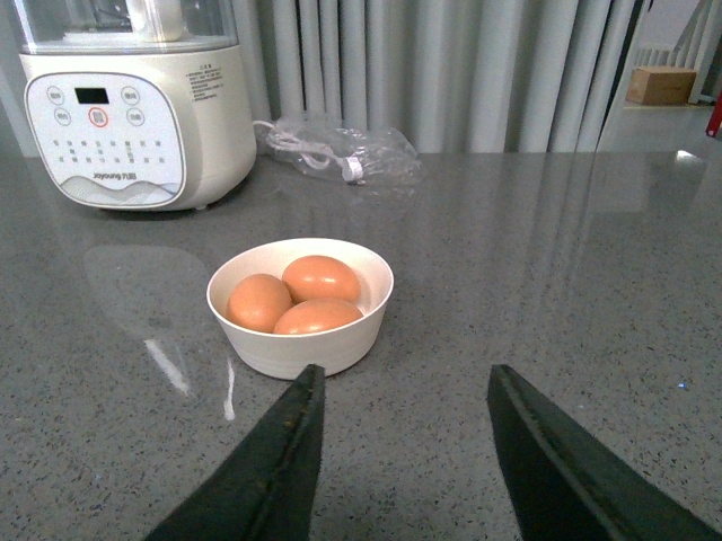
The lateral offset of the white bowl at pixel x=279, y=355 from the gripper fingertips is 5.6 cm to the left.
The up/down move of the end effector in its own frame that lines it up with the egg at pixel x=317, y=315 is 8.2 cm down.
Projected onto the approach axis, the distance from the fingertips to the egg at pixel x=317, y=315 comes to 14.2 cm.
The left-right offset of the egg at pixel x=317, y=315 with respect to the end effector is 3.5 cm to the left.
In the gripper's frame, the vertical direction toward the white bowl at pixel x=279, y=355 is down.
